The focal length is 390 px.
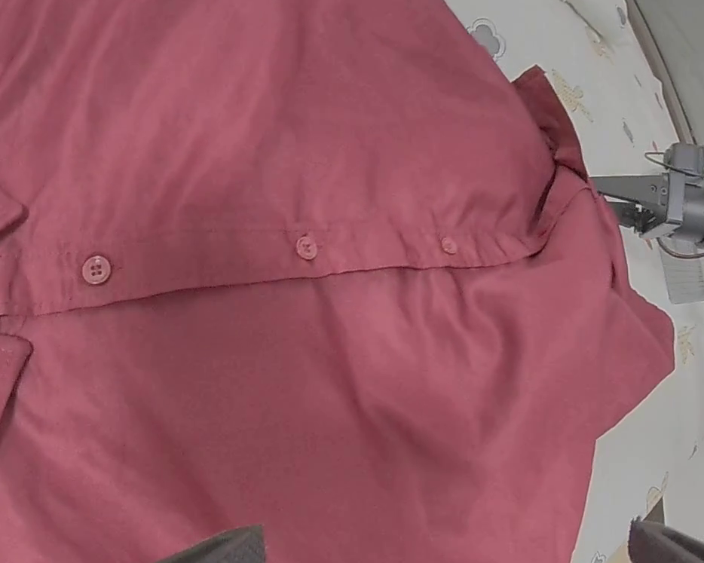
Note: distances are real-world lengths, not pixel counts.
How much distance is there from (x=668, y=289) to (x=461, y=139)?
17.75 inches

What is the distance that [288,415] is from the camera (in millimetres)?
165

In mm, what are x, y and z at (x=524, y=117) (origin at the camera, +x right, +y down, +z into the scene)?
(123, -127, 263)

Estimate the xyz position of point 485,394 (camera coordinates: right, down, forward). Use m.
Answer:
(0.076, 0.065, 0.208)

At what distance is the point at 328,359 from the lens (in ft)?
0.61

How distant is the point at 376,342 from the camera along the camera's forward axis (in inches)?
7.86

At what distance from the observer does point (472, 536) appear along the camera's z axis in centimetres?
17.8

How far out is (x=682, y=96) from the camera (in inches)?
28.67

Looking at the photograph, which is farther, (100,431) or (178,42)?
(178,42)

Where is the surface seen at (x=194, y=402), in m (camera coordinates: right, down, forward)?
(-0.065, 0.046, 0.149)

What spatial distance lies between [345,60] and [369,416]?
192mm

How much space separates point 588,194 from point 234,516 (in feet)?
1.06

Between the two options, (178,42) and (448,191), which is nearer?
(178,42)

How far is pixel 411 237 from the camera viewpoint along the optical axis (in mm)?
224

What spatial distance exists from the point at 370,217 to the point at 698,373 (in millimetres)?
621

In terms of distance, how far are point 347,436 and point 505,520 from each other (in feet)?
0.36

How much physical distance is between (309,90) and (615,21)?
66.0cm

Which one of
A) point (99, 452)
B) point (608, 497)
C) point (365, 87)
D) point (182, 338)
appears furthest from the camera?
point (608, 497)

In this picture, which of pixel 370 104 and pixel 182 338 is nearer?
pixel 182 338

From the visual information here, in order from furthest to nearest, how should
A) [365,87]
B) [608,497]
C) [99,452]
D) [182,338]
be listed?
[608,497]
[365,87]
[182,338]
[99,452]

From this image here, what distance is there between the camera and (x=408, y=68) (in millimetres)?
225

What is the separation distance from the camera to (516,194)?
0.873 ft

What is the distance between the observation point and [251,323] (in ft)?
0.57
